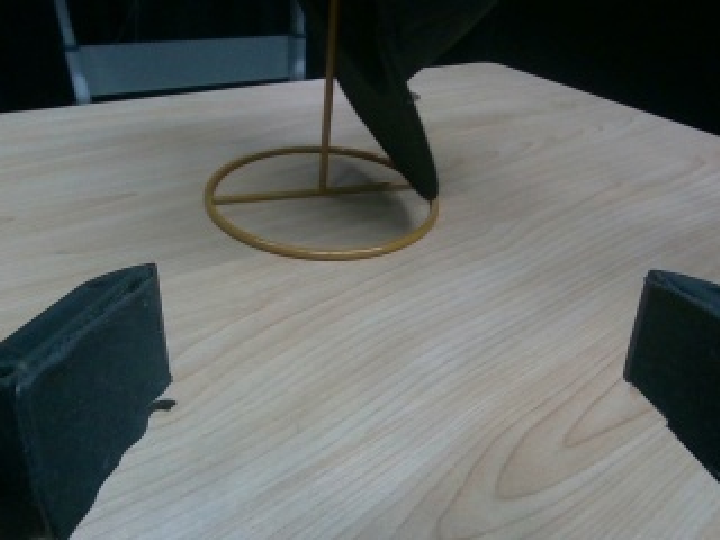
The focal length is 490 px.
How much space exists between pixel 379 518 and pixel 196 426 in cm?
7.6

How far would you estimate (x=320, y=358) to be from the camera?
21.8 cm

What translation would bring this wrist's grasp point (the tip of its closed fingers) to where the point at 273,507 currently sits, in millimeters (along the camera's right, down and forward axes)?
(-36, 72, 48)

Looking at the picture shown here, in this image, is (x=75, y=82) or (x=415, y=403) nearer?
(x=415, y=403)

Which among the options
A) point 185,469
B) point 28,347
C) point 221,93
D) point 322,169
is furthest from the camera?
point 221,93

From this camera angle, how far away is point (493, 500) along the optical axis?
0.558ft

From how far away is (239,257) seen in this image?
0.275 m

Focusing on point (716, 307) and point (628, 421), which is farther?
point (628, 421)

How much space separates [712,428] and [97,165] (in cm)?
38.8

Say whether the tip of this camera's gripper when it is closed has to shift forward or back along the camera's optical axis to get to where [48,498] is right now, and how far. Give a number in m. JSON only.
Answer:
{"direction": "back", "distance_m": 0.055}

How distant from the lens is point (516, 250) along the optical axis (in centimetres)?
30.5

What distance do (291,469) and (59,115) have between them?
1.360 feet

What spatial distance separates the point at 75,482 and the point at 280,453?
12.1 cm

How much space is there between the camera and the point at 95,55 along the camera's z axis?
58.73 inches

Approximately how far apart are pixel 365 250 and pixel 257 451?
0.449 feet

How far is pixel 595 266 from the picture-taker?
29.9 centimetres

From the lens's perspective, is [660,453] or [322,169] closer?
[660,453]

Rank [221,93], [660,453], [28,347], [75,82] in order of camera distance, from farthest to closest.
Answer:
[75,82], [221,93], [660,453], [28,347]

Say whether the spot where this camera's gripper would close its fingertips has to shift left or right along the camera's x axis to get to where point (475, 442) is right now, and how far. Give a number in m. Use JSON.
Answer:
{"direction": "right", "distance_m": 0.037}

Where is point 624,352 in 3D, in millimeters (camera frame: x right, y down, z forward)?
(128, 40, 239)

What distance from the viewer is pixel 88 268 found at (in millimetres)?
257

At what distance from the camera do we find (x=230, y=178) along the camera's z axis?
353 mm

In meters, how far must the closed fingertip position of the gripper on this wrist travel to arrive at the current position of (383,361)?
0.112

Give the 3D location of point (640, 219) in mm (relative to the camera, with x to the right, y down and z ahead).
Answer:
(203, -37, 356)

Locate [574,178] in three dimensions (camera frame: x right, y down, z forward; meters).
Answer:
(0.176, -0.075, 0.404)

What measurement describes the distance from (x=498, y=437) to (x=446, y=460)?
2.5 centimetres

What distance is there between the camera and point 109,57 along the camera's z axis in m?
1.515
